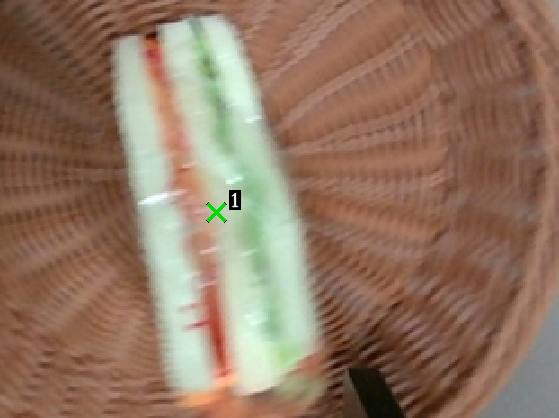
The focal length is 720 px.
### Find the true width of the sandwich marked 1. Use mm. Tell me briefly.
About 52 millimeters.

